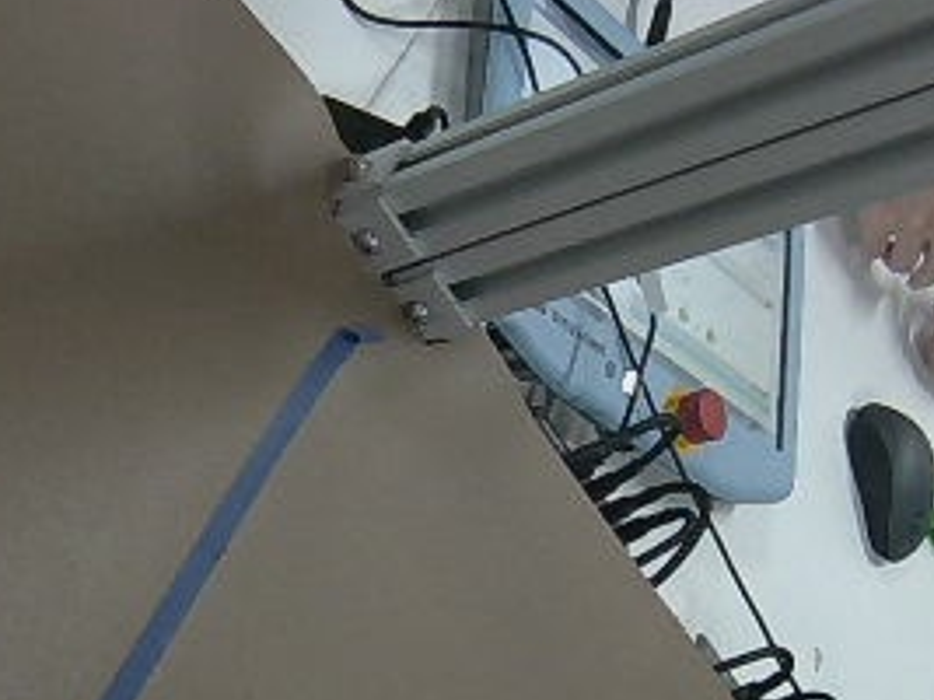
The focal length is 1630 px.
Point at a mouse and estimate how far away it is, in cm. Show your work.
Pixel: (893, 463)
Edge pixels: (879, 404), (912, 547)
Size in pixels = √((912 − 879)² + (547 − 404)²) = 147 px
Real size ≈ 10.0 cm
Distance from the camera = focal length × real size / size in pixels = 1630 × 10.0 / 147 = 110.9 cm
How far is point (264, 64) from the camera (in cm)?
55.2
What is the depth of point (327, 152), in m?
0.568
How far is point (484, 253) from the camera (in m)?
0.555
